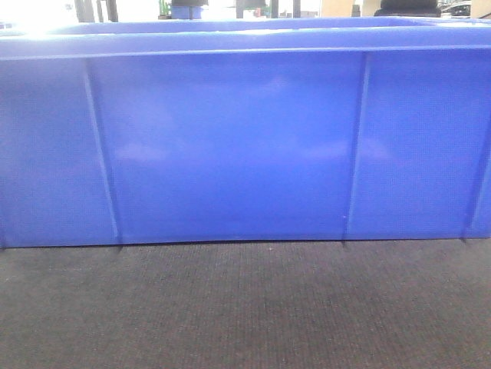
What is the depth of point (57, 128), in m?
0.287
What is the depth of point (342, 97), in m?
0.275
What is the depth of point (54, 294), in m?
0.277
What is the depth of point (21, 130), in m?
0.286
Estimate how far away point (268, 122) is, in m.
0.279
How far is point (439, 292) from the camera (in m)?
0.267
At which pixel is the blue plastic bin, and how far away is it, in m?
(159, 131), 0.283 m
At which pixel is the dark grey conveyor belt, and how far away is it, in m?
(378, 304), 0.258 m
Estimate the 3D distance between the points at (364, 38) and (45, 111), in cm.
23.4
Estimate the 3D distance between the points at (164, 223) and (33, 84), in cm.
14.2
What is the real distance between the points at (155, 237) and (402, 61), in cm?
24.0
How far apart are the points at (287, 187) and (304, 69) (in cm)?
9.2
